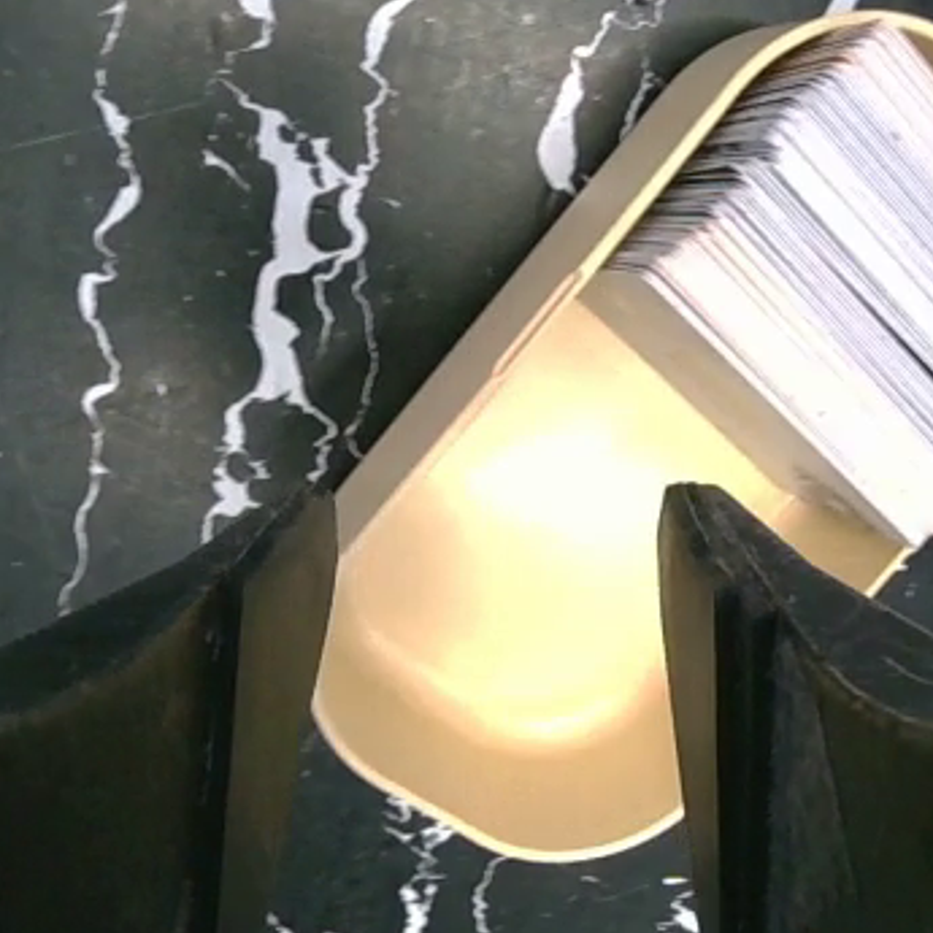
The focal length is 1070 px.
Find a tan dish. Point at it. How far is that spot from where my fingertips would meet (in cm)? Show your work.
Where the fingertips would meet: at (495, 500), depth ≈ 14.9 cm
Tan dish: at (493, 666), depth ≈ 25.5 cm
Forward = object depth - fingertip depth = 25.5 - 14.9 = 10.6 cm
Right of the fingertips ≈ -0.6 cm
Down from the fingertips ≈ 5.2 cm
Straight-line distance = √(forward² + right² + down²) = √(10.6² + (-0.6)² + 5.2²) = 11.8 cm
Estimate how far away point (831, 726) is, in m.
0.07
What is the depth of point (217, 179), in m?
0.22
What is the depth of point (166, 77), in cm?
21.2
